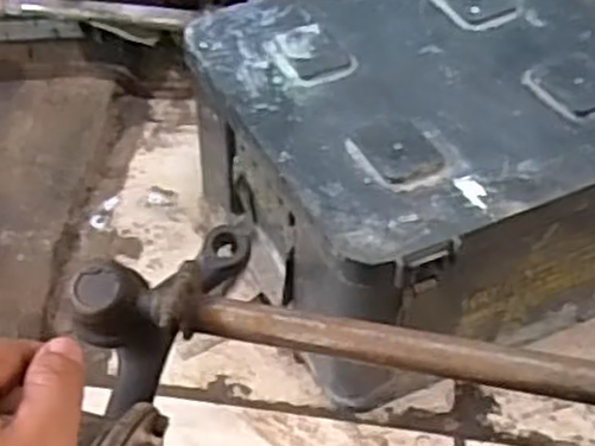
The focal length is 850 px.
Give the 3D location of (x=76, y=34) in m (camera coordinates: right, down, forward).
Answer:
(-0.295, -0.251, 1.128)

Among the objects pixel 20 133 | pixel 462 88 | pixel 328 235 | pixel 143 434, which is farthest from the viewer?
pixel 20 133

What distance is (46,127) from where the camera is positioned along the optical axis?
1.023m

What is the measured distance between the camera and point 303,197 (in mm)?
690

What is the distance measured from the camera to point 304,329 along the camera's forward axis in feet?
1.474

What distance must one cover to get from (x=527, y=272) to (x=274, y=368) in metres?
0.250

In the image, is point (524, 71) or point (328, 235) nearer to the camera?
point (328, 235)

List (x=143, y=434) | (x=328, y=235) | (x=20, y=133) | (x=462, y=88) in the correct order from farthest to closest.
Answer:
(x=20, y=133)
(x=462, y=88)
(x=328, y=235)
(x=143, y=434)

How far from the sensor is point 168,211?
3.183 feet

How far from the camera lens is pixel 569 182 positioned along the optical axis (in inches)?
27.59

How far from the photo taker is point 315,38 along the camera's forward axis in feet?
2.685

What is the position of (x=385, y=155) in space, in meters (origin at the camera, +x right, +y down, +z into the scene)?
(0.070, -0.054, 0.716)

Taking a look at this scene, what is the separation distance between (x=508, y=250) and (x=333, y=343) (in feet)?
1.059

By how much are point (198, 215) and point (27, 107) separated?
0.277m

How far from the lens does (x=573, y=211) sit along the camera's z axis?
725 mm

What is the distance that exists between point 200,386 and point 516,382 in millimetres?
445

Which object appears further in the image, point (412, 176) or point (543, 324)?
point (543, 324)

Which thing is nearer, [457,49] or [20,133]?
[457,49]

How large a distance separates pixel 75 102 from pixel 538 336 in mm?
606

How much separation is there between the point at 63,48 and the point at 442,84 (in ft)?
1.840

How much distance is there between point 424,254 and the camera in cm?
66.1

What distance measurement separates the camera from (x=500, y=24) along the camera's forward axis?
841mm

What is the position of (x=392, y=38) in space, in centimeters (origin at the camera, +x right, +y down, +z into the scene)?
(8.6, -17.1, 83.0)
